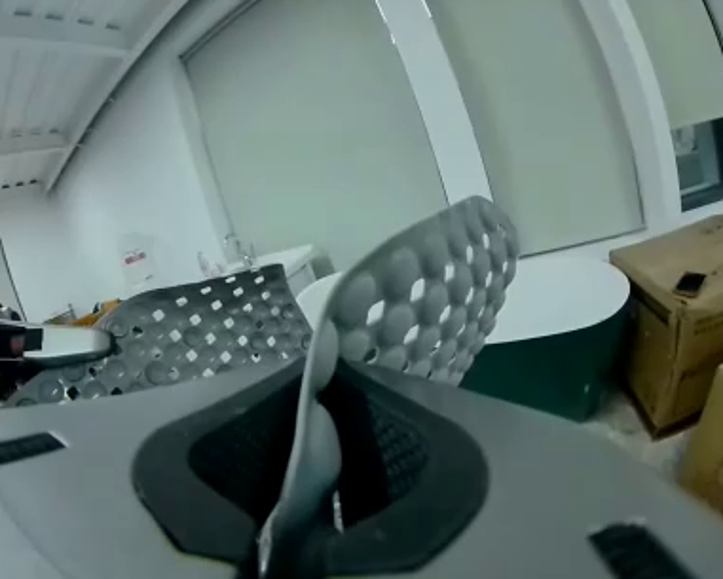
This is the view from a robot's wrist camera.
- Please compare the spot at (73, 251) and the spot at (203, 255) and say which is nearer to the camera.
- The spot at (203, 255).
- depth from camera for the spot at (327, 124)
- 4.8 feet.
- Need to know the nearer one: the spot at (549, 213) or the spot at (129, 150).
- The spot at (549, 213).
